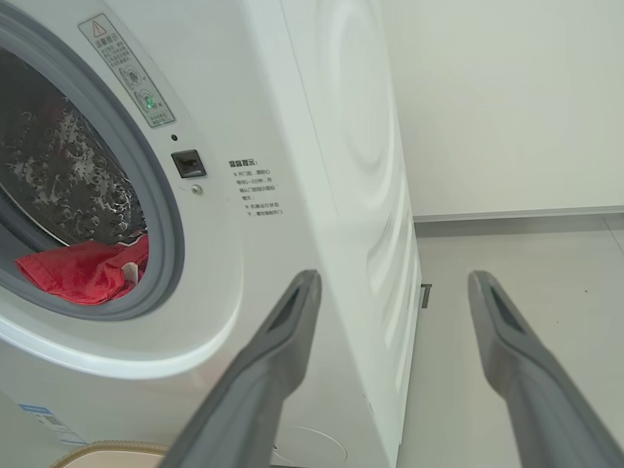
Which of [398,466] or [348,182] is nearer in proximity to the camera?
[348,182]

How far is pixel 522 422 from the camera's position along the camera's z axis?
0.064 meters

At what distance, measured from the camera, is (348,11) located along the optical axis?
377 mm

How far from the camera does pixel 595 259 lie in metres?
0.693

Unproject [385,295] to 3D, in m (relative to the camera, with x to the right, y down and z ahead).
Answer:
(0.092, 0.077, 0.460)

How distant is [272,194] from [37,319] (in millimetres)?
377

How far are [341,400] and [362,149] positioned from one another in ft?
0.863

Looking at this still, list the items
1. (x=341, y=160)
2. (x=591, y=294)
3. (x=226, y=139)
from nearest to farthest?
(x=226, y=139)
(x=341, y=160)
(x=591, y=294)

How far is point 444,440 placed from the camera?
48.2cm

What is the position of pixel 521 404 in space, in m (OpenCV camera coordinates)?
(0.039, 0.032, 0.064)

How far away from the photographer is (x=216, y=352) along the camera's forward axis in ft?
1.275

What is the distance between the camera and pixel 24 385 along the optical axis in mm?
549

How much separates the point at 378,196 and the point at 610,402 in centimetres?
43.6

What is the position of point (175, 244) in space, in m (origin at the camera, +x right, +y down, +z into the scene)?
(-0.116, 0.009, 0.350)

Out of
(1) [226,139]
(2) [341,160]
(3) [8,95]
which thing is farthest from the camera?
(3) [8,95]

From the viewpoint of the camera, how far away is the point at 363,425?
398 millimetres

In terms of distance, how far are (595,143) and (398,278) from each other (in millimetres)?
506

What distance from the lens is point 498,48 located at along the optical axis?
63.1cm

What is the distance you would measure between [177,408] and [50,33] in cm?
39.3

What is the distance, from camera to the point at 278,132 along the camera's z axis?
9.72 inches

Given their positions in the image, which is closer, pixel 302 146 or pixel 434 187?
pixel 302 146

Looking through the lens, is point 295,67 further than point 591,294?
No

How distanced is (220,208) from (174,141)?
0.188 ft
